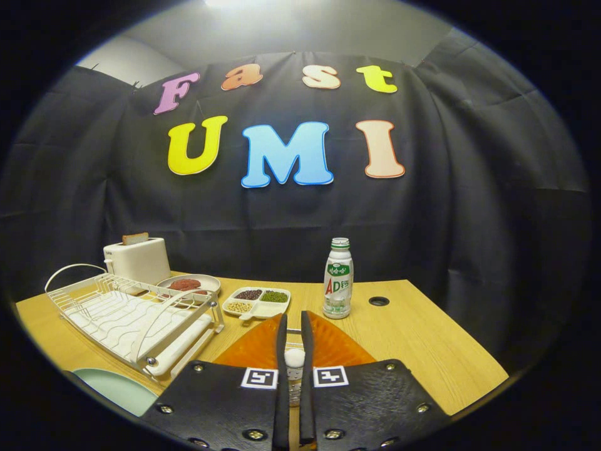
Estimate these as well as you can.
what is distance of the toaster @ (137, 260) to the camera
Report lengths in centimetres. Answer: About 44.7 centimetres.
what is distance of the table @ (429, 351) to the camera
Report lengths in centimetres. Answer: About 23.2 centimetres.
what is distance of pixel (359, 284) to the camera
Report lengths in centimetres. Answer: About 62.7 centimetres.
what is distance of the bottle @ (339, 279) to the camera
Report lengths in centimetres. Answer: About 39.2 centimetres.
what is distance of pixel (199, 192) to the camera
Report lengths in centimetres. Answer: About 74.8 centimetres.
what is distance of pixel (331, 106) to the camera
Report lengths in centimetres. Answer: About 72.9 centimetres.
